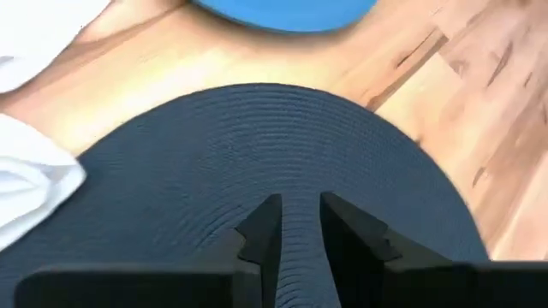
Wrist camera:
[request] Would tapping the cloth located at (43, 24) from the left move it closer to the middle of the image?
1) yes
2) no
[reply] 1)
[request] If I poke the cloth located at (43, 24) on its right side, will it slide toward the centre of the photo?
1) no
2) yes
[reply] 1)
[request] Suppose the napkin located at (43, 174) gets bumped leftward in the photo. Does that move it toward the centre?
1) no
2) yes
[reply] 1)
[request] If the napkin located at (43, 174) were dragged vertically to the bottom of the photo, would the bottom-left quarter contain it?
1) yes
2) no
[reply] 1)
